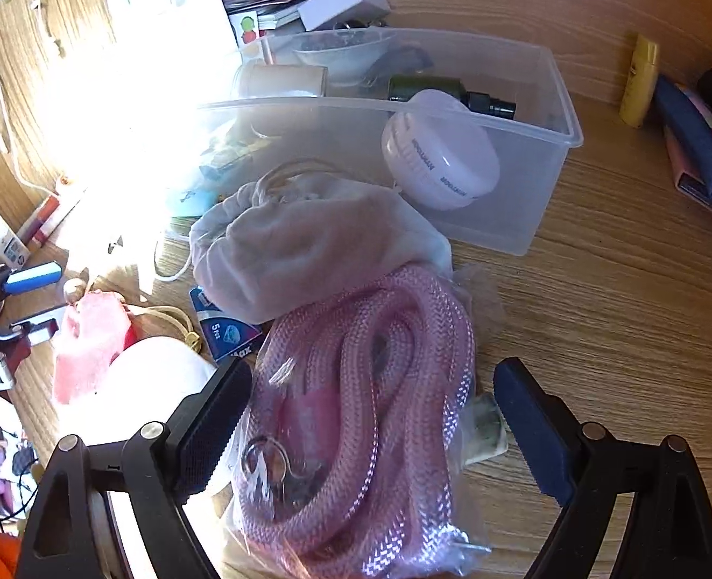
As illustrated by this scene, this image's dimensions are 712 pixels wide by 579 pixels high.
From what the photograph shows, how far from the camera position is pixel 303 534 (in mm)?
72

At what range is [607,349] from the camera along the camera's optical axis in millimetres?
118

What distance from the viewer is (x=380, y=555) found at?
0.07m

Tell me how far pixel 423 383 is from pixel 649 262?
0.16m

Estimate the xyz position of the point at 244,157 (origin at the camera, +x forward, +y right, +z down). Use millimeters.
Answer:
(169, -63, -73)

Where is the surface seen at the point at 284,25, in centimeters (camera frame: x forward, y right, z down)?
(25.2, -7.6, -26.5)

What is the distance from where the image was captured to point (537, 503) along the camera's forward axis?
90mm

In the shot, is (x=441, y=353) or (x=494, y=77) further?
(x=494, y=77)

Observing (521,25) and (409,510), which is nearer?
(409,510)

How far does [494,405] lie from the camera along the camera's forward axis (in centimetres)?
11.4

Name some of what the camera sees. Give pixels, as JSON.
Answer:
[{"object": "bagged pink rope", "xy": [371, 400]}]

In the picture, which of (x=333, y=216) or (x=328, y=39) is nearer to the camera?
(x=333, y=216)

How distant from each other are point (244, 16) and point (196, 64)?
0.277 feet

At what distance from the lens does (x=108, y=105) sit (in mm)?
315

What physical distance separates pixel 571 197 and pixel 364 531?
209mm

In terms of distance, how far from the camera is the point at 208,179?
200mm

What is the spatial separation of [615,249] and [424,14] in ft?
1.02

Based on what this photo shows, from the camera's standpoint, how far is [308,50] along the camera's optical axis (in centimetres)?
25.0
